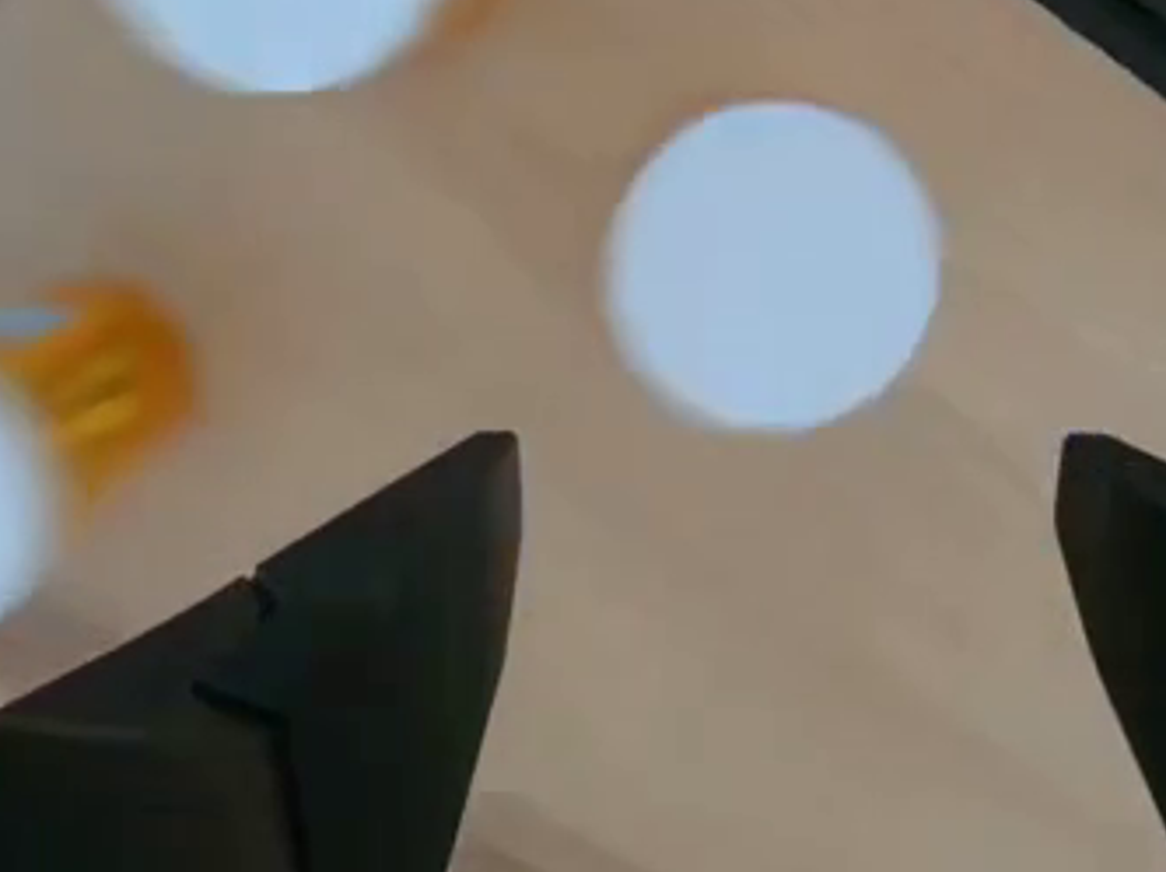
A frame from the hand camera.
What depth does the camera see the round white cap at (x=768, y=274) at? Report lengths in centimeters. 16.1 cm.
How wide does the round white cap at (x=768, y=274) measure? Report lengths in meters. 0.046 m.
